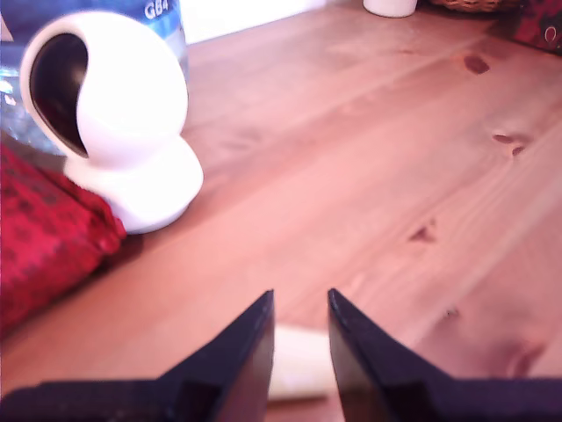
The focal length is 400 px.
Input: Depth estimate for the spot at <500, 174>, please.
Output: 12.0 inches
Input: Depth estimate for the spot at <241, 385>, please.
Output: 3.2 inches
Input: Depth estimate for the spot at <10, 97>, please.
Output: 9.6 inches
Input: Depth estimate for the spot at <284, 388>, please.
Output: 7.3 inches
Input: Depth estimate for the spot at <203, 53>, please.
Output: 16.7 inches
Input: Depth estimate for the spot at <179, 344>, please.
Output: 7.9 inches
